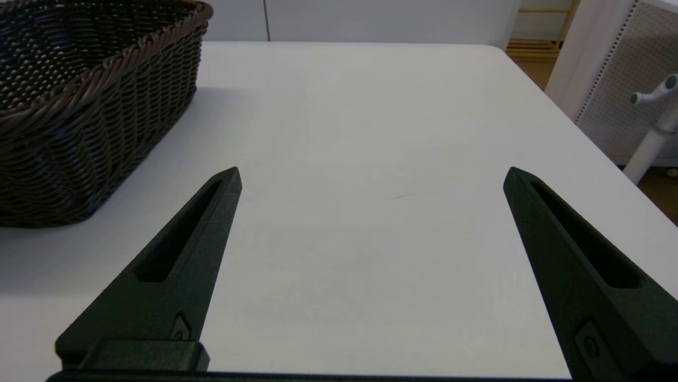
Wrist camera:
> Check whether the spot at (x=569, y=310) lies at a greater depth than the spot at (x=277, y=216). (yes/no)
No
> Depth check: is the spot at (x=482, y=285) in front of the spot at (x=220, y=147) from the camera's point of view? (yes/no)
Yes
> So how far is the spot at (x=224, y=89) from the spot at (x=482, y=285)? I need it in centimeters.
42.8
